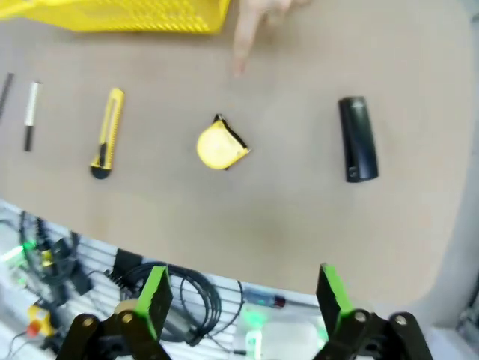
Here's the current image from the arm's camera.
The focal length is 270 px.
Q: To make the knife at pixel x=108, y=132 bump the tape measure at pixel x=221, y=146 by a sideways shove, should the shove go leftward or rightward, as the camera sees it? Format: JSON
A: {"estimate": "rightward"}
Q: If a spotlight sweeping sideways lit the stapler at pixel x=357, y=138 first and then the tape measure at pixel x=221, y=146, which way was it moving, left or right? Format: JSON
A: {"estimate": "left"}
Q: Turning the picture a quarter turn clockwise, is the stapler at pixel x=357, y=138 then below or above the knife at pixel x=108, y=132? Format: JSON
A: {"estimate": "below"}
